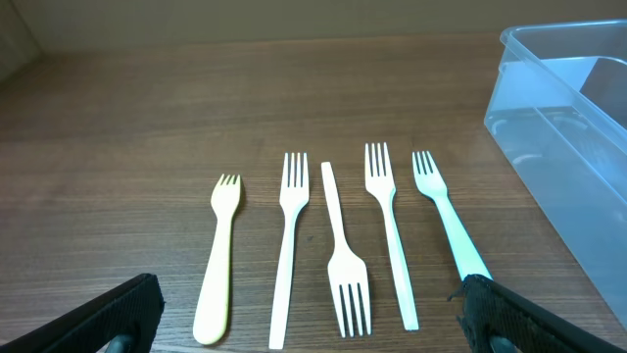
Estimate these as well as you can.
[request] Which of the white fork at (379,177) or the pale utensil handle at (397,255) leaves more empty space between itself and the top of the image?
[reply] The pale utensil handle.
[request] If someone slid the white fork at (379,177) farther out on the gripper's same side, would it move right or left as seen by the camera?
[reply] Right.
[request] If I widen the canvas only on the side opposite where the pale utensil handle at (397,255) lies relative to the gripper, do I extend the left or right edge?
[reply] Left.
